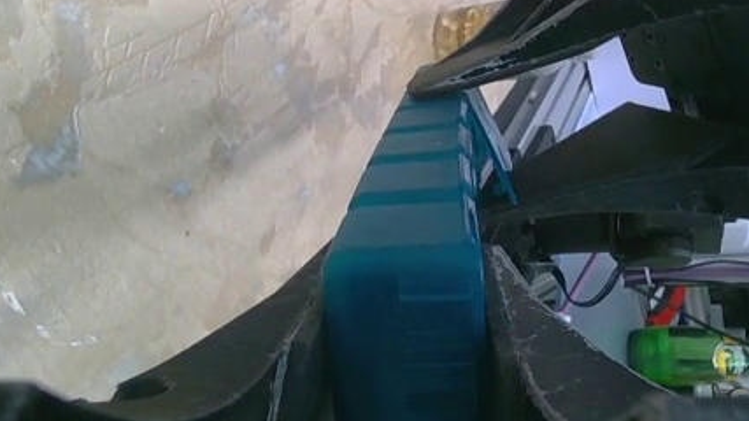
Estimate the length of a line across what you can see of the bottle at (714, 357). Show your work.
Actual size ≈ 5.5 cm
Opposite edges: (714, 334), (714, 381)
Size in pixels = 381 - 334 = 47 px
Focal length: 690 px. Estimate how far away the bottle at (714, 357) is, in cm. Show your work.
Depth = focal length · actual size / size in pixels = 690 · 5.5 / 47 = 80.7 cm
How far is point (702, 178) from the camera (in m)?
0.196
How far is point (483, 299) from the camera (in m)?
0.103
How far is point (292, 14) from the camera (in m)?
0.304
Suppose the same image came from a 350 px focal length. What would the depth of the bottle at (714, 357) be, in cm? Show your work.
Depth = focal length · actual size / size in pixels = 350 · 5.5 / 47 = 41.0 cm
